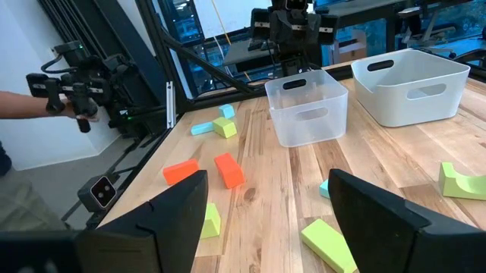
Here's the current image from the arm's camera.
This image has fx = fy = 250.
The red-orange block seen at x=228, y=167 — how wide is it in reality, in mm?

~32 millimetres

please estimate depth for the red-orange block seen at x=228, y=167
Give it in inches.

~15.9 inches

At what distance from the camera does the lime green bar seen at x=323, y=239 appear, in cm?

~26.0 centimetres

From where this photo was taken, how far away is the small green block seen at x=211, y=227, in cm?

~31.2 centimetres

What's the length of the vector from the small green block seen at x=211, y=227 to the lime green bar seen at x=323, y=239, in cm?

~13.6 centimetres

